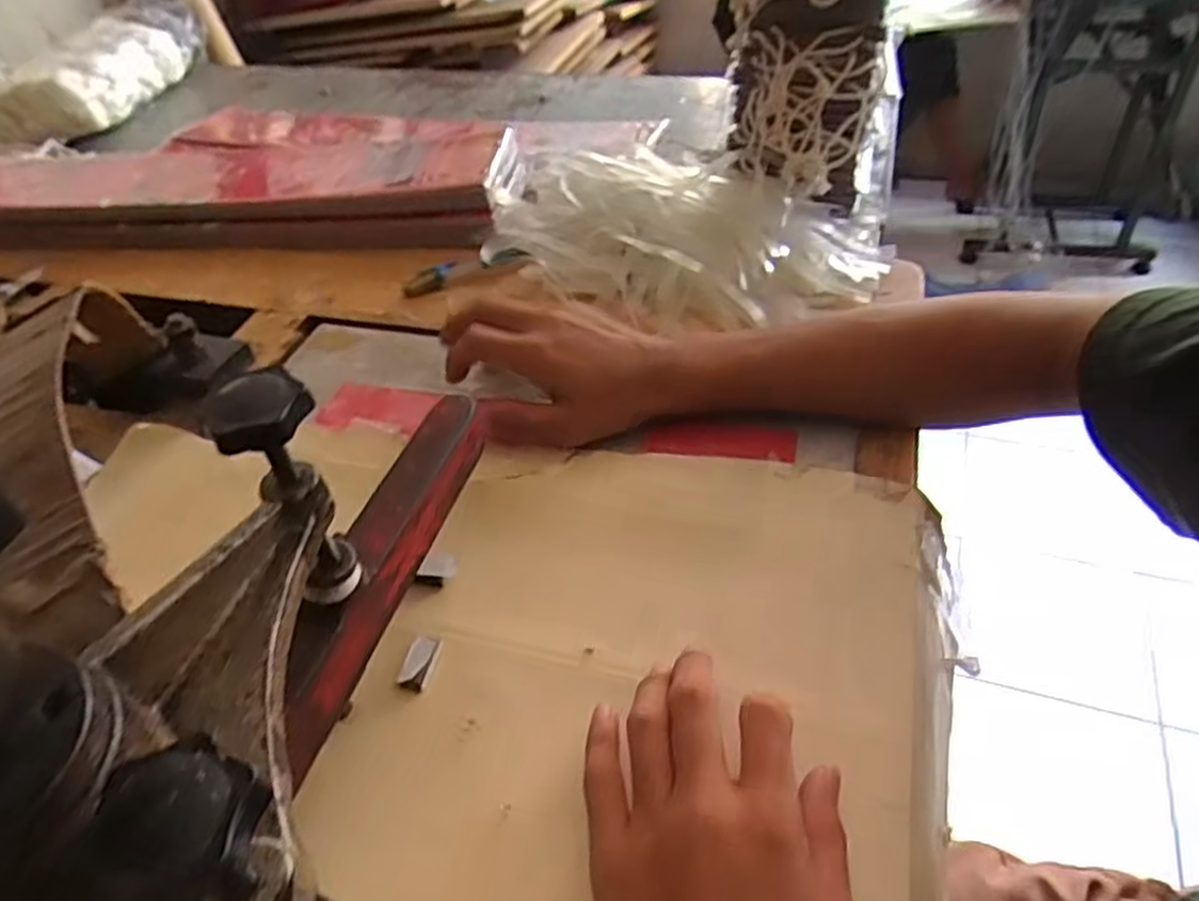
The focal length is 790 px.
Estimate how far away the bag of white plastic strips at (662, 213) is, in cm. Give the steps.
Edges: (498, 143), (870, 302)
Physical size ~ 30.3 cm
Size in the image = sqrt((870 - 498)**2 + (302 - 143)**2) = 405 px
Depth = focal length * physical size / size in the image = 790 * 30.3 / 405 = 59.1 cm
